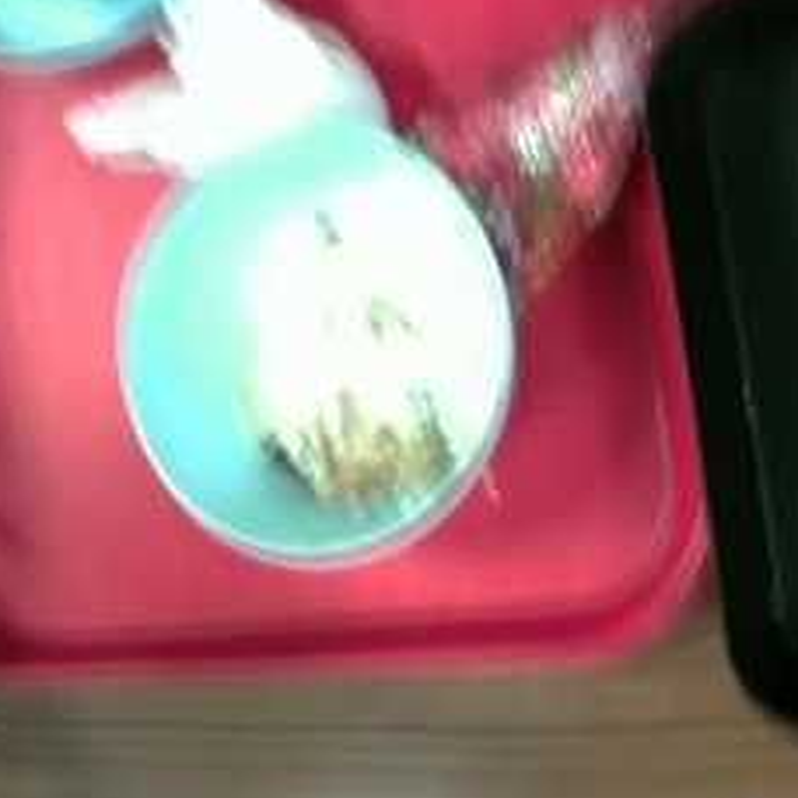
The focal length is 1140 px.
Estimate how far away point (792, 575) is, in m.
0.30
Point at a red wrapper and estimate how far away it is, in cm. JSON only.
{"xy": [537, 148], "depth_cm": 31.3}
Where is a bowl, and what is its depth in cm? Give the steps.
Pixel: (187, 306)
Edge pixels: (233, 158), (403, 545)
Apparent size = √((403 - 233)² + (545 - 158)²) = 423 px
Actual size ≈ 12.6 cm
Distance from the camera = focal length × actual size / apparent size = 1140 × 12.6 / 423 = 34.0 cm
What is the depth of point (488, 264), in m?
0.32
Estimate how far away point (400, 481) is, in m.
0.34
